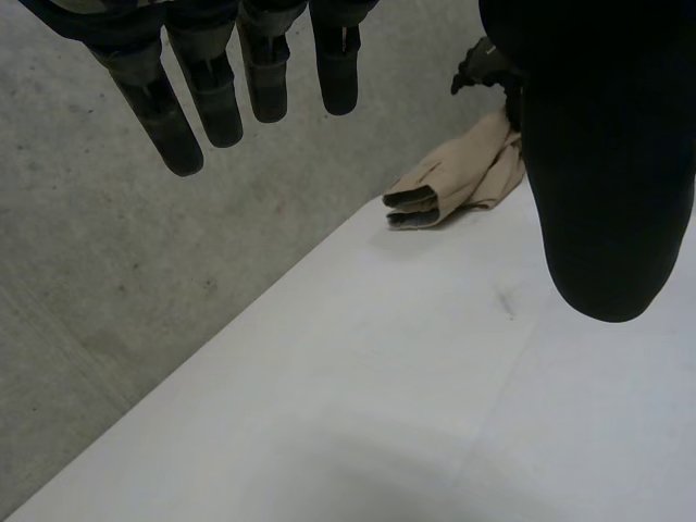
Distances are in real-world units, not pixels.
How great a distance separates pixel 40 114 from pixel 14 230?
16.6 cm

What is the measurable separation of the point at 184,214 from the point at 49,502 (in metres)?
0.429

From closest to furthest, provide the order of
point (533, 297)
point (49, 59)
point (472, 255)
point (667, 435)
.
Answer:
point (667, 435) → point (533, 297) → point (472, 255) → point (49, 59)

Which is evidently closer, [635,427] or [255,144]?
[635,427]

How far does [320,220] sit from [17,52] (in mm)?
542

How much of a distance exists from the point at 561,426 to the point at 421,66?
1.124 m

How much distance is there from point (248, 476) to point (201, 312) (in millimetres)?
409

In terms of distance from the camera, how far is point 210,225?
73.8 cm

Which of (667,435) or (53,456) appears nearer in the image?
(667,435)

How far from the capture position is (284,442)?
37.0 centimetres

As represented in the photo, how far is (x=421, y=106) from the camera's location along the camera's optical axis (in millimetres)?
1156

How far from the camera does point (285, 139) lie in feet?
2.807

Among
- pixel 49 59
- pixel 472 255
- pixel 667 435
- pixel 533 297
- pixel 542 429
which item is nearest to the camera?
pixel 667 435

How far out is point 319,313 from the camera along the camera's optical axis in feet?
1.856

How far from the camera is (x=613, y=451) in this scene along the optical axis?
8.78 inches

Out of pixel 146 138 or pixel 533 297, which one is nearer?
pixel 533 297

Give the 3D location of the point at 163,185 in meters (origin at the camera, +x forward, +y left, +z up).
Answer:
(0.691, 0.301, 0.129)

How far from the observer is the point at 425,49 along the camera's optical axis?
119.1 cm

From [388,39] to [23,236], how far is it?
0.923m

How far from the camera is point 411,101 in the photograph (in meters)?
1.129

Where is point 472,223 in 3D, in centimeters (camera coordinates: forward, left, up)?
(56.4, -16.3, 5.5)

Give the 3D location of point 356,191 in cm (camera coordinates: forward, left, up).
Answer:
(97.2, -1.6, 16.5)

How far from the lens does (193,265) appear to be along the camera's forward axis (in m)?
0.713
